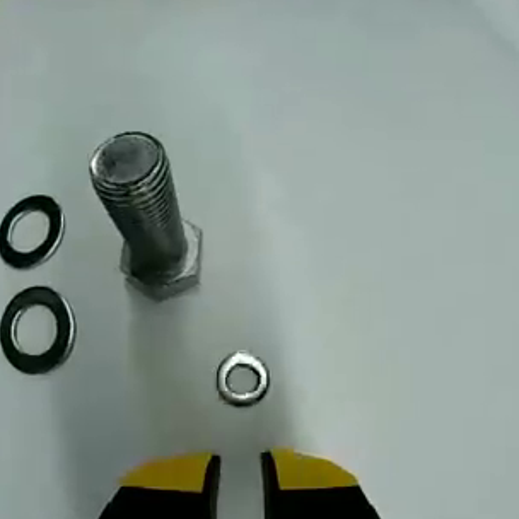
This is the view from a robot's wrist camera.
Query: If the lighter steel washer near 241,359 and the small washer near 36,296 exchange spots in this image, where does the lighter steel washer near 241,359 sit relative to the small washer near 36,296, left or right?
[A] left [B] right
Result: A
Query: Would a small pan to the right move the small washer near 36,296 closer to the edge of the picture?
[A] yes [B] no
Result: A
